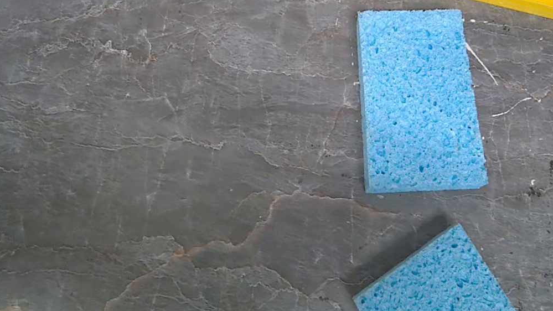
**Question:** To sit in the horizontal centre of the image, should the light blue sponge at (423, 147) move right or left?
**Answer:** Left.

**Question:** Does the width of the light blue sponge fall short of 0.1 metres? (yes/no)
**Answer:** Yes.

